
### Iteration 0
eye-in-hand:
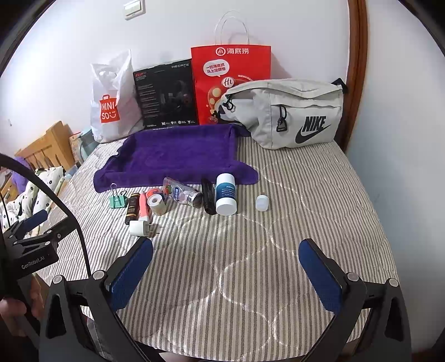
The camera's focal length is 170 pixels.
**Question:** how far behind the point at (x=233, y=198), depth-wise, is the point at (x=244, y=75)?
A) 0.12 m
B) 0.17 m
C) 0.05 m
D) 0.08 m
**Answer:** A

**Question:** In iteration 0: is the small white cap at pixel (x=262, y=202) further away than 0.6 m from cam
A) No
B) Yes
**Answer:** A


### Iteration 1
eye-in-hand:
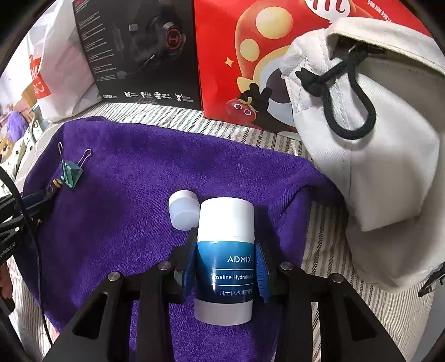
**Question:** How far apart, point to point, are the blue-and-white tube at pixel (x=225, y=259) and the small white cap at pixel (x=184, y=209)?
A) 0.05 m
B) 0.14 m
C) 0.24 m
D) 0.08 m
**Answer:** A

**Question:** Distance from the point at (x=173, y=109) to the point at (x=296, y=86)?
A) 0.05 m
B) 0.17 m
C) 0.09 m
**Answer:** B

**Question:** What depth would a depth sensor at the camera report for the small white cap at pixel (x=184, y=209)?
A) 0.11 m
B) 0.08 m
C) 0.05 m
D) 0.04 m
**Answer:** A


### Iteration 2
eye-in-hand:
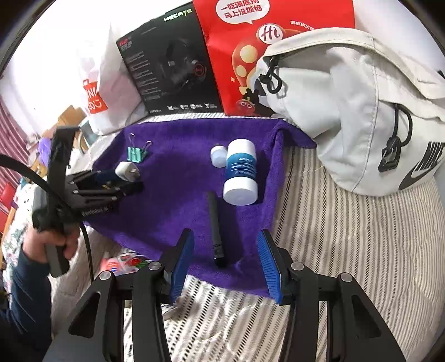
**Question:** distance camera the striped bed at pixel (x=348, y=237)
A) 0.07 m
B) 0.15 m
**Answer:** B

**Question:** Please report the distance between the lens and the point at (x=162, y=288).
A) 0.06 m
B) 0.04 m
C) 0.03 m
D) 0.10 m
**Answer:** A

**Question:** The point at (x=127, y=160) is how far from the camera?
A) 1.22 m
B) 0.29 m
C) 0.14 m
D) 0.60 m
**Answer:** B


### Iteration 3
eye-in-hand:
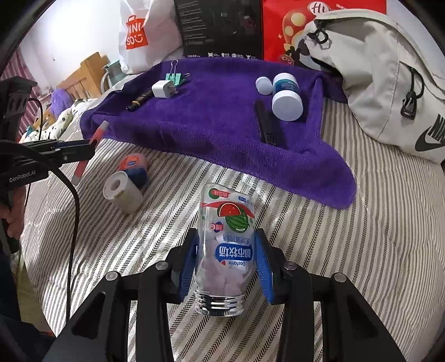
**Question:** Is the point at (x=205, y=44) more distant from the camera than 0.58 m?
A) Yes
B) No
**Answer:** B

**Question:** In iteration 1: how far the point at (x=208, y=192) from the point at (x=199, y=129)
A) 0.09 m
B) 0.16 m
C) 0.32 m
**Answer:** A

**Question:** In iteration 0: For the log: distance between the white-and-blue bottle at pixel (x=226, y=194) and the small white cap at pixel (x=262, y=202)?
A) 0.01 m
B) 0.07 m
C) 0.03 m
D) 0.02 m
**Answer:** B


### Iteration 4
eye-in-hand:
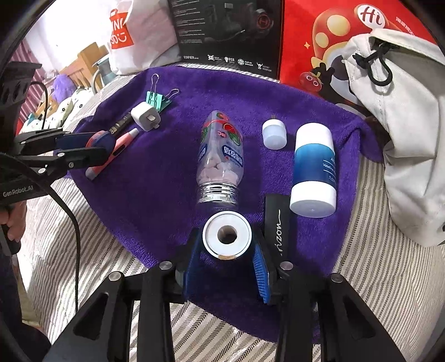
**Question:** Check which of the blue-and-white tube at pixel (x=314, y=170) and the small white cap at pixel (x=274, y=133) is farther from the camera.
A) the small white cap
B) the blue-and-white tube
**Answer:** A

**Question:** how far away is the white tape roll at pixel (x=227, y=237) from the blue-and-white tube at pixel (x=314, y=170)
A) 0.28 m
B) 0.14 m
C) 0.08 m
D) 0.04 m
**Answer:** C

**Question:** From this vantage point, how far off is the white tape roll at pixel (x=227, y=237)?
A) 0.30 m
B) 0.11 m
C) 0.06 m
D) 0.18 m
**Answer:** B

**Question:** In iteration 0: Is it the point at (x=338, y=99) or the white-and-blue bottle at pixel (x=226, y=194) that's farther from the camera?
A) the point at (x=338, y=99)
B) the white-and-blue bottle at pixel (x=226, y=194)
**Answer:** A

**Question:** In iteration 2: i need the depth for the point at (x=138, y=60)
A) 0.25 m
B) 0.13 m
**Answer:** A

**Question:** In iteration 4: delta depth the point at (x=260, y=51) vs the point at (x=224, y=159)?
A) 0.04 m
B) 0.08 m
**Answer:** B

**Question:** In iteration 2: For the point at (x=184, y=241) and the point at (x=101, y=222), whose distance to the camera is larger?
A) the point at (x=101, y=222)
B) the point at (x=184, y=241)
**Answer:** A

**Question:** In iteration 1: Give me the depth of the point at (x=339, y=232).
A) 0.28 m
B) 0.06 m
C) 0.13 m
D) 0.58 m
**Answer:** C

